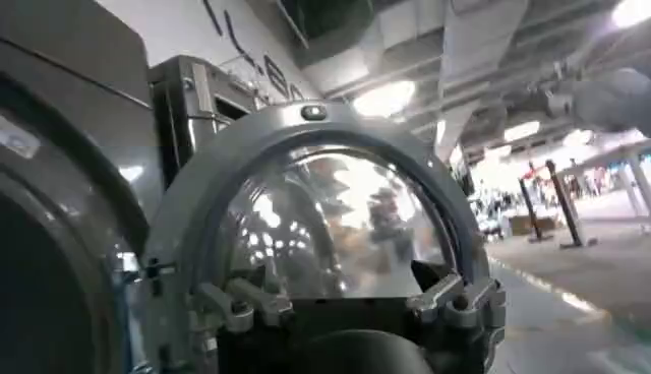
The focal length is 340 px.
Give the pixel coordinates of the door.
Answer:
[326,214]

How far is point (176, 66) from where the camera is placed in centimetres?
63.8

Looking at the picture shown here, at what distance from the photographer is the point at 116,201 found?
43.8cm

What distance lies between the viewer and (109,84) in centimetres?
46.4

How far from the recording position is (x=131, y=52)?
0.52 meters

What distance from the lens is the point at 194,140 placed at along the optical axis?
23.78 inches

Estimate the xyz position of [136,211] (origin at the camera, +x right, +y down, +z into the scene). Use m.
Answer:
(-0.257, 0.034, 0.459)

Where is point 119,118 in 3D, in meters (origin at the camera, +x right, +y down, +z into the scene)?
(-0.285, -0.097, 0.467)

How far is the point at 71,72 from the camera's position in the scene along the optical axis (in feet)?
1.36

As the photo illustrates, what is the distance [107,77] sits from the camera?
463 millimetres

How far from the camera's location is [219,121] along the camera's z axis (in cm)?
65.8
